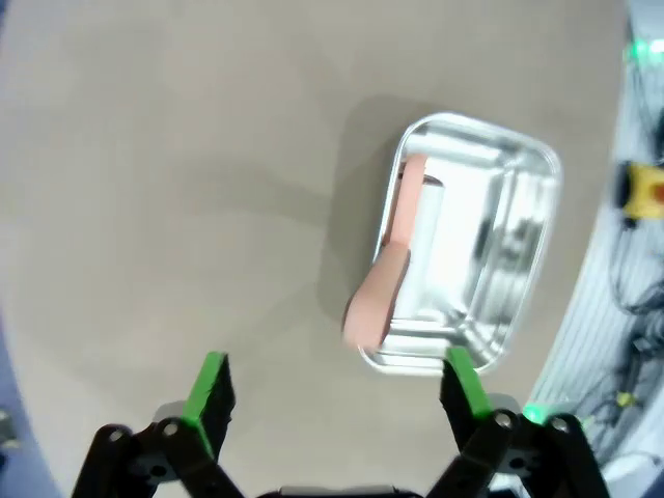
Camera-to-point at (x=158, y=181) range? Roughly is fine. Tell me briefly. Approximately 26 cm.
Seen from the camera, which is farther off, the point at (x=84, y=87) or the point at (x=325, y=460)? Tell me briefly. The point at (x=325, y=460), I'd say.
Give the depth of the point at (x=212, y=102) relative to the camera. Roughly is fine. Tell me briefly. Estimated at 25 cm.
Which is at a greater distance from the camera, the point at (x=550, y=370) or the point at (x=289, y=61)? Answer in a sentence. The more distant is the point at (x=550, y=370).
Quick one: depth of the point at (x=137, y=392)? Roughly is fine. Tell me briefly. 32 cm from the camera.
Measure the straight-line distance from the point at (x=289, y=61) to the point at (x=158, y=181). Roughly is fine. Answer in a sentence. They're about 13 cm apart.
